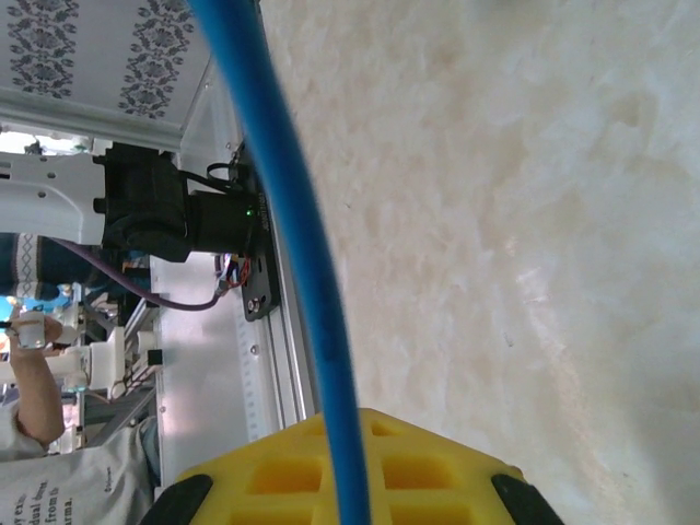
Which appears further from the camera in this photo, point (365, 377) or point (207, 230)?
point (207, 230)

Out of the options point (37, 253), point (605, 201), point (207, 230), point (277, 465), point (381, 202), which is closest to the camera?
point (277, 465)

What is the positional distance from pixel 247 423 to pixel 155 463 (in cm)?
64.8

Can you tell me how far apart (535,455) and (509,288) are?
77 mm

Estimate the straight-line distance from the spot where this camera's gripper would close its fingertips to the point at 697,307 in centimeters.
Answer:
13.4

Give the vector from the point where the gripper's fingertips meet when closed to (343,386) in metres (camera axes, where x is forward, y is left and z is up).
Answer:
(-0.045, 0.001, 0.022)

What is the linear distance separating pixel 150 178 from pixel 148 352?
514 mm

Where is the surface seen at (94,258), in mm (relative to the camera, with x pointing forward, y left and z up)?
(363, 217, 7)

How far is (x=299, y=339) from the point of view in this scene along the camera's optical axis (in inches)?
15.25

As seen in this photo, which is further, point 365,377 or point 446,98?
point 365,377

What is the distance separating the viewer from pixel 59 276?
226.0 cm

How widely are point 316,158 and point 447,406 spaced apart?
22.8cm

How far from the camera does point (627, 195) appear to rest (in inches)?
6.60

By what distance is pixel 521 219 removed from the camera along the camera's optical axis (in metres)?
0.21

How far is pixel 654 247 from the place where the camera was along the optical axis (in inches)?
6.27

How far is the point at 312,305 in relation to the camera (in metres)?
0.04

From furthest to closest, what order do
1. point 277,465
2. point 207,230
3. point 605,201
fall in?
point 207,230
point 605,201
point 277,465

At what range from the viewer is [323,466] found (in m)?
0.07

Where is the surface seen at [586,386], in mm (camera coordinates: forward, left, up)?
(177, -98, -50)

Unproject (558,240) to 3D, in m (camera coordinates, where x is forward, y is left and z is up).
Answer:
(0.190, -0.092, 0.012)

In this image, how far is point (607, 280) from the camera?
0.565 feet

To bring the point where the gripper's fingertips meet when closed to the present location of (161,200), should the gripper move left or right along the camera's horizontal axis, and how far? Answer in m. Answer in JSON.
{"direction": "left", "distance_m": 0.164}

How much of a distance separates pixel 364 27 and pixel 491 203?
185mm

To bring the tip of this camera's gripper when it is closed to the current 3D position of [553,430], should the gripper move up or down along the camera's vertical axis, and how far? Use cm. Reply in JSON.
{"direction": "down", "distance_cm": 3.7}

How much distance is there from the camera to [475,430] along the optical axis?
0.729ft

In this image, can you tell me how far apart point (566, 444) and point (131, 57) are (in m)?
0.69
